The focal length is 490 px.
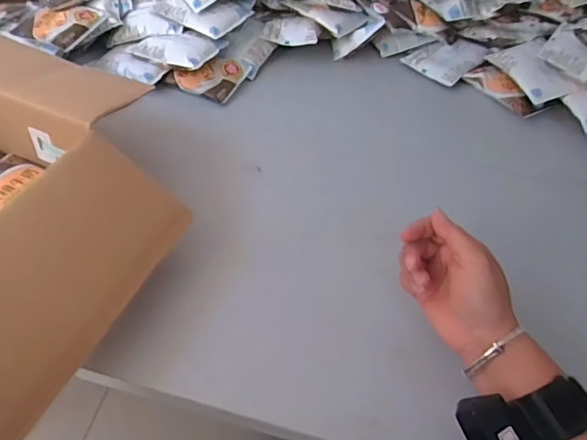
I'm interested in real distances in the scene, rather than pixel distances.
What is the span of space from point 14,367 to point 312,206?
1.127 ft

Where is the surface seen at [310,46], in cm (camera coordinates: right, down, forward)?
(2.6, -29.4, 82.7)

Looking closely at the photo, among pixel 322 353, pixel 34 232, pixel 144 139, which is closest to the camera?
pixel 34 232

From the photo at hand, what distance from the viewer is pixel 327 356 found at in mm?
512

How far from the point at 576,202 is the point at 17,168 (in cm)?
68.9

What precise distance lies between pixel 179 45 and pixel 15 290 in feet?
1.517

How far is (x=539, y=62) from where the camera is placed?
0.758 meters

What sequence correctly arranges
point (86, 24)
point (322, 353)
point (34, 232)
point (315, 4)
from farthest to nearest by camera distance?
point (315, 4), point (86, 24), point (322, 353), point (34, 232)

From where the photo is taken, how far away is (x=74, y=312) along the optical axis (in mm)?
394

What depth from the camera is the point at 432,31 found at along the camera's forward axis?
82.0 cm

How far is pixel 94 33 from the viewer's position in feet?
2.380

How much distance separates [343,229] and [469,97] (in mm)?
365

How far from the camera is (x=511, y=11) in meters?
0.769

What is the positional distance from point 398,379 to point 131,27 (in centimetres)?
62.8

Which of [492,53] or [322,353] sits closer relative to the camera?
[322,353]

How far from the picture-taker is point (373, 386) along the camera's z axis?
482 millimetres

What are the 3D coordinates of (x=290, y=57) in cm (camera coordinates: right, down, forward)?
(-0.8, -27.7, 82.9)

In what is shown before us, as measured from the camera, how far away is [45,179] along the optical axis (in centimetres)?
42.8

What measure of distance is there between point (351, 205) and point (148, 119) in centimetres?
30.1

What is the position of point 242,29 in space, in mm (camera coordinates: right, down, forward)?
(-84, -310, 785)

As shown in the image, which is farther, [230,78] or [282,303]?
[230,78]

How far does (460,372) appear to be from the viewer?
43.8 cm

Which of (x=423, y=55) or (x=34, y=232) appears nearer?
(x=34, y=232)
